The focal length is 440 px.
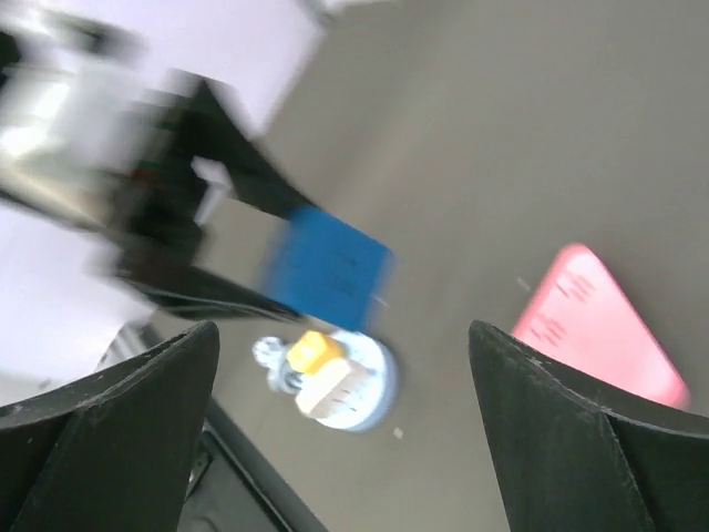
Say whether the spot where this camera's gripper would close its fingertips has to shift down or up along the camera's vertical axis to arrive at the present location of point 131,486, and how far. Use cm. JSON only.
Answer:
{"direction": "down", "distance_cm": 2.5}

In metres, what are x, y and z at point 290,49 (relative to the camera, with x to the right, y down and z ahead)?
(-0.130, -0.449, 0.880)

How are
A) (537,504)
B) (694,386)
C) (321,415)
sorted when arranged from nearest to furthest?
(537,504) < (694,386) < (321,415)

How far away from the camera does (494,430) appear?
0.12 m

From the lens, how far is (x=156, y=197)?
223mm

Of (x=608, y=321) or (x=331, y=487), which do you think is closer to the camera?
(x=608, y=321)

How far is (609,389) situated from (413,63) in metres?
0.62

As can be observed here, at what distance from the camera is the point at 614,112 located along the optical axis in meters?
0.42

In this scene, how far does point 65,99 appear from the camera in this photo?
0.15 metres

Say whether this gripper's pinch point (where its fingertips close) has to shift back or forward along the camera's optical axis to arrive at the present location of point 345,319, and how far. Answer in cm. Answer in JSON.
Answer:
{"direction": "forward", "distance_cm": 11.2}

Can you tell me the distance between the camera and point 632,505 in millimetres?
64

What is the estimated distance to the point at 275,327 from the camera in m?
0.58

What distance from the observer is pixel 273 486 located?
494 mm

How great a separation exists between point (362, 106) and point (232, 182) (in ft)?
1.46

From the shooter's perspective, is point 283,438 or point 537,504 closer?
point 537,504

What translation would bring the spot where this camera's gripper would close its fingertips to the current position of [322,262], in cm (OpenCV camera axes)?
(-1.5, -2.5, 10.6)

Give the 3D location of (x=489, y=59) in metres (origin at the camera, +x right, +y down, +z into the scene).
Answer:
(0.169, -0.264, 0.541)

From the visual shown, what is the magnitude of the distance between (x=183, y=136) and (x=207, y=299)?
0.09 metres

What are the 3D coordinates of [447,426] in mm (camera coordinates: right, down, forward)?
(85, 143, 397)

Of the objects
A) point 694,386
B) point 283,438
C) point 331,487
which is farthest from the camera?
point 283,438

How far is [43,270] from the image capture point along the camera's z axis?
0.72 m

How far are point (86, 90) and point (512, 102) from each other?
0.46 meters

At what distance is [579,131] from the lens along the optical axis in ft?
1.42

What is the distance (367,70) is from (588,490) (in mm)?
704

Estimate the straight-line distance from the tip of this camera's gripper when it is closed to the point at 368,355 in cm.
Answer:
30.1

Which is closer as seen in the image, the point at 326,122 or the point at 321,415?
the point at 321,415

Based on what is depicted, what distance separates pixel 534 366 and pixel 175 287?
17.6 centimetres
